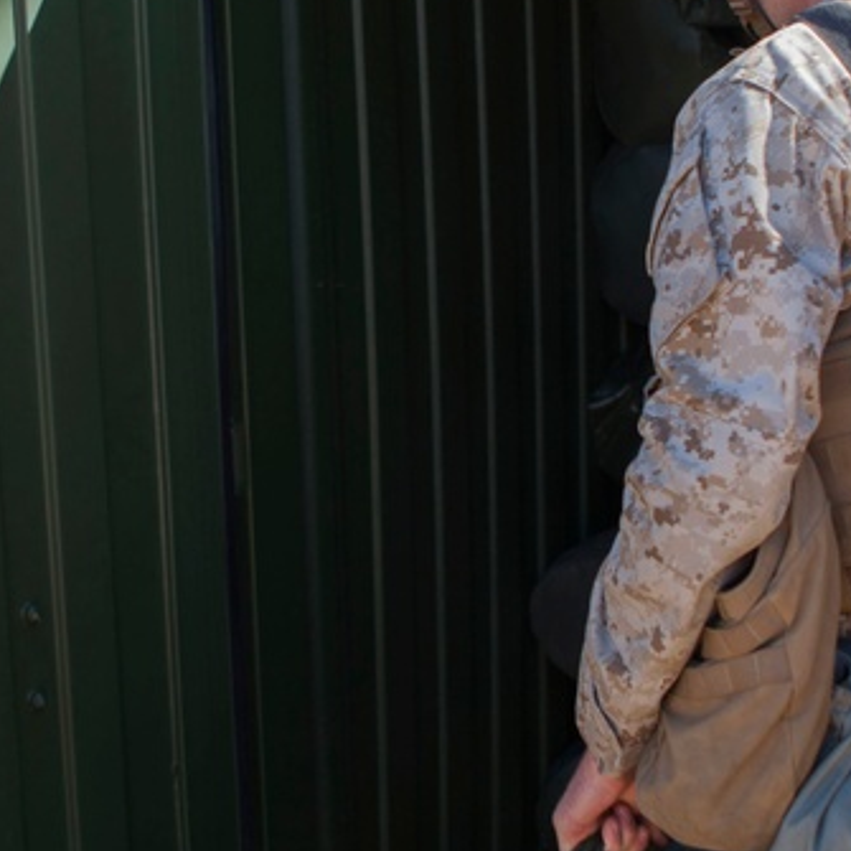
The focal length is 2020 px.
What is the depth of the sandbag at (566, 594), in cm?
393.6
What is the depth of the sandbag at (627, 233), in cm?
406.2
